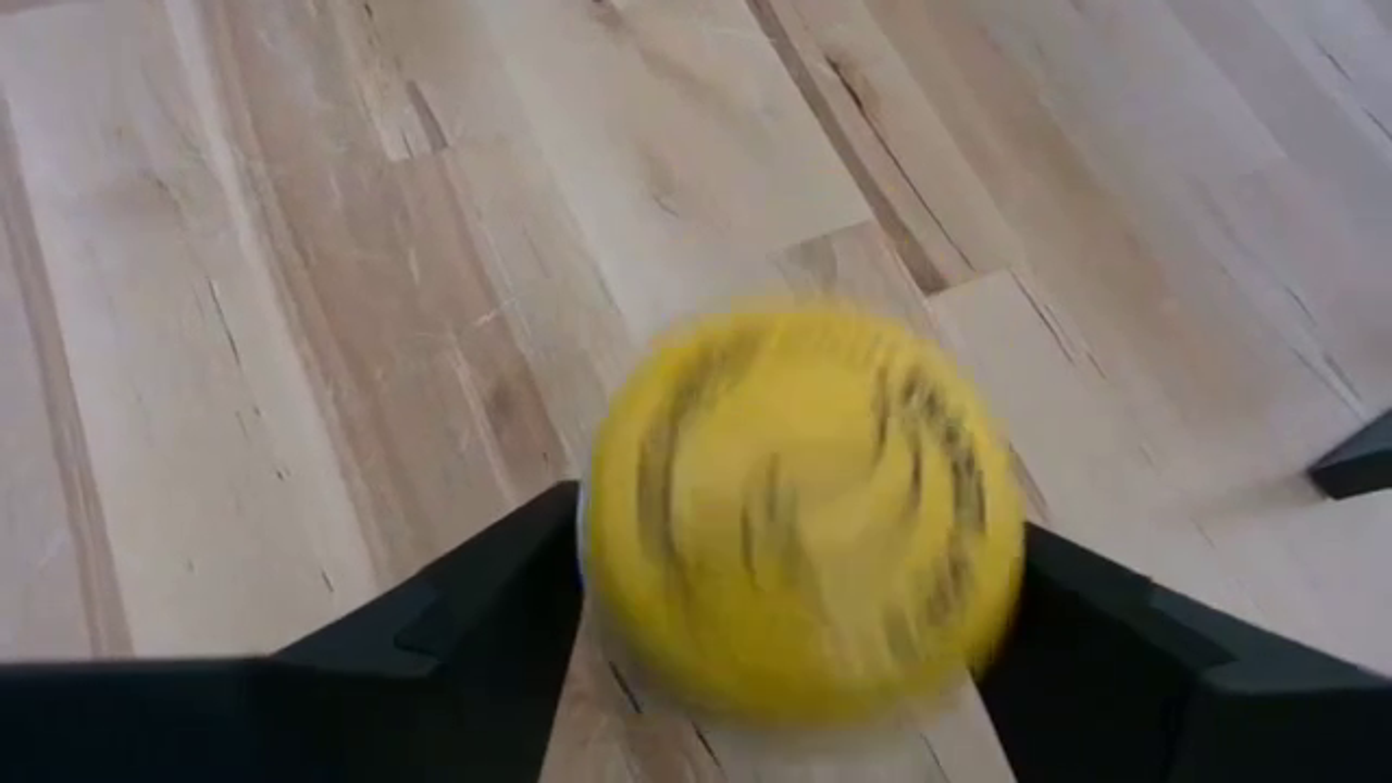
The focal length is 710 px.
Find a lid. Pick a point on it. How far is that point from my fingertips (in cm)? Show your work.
Where the fingertips would meet: at (767, 517), depth: about 10.9 cm
Lid: at (803, 512), depth: about 7.4 cm
Ahead = object depth - fingertip depth = 7.4 - 10.9 = -3.5 cm
Right of the fingertips: about 0.0 cm
Down from the fingertips: about -0.6 cm
Straight-line distance = sqrt(ahead^2 + right^2 + down^2) = sqrt((-3.5)^2 + 0.0^2 + (-0.6)^2) = 3.6 cm
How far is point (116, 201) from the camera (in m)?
0.189
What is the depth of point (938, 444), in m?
0.079
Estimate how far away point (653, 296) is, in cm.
20.5
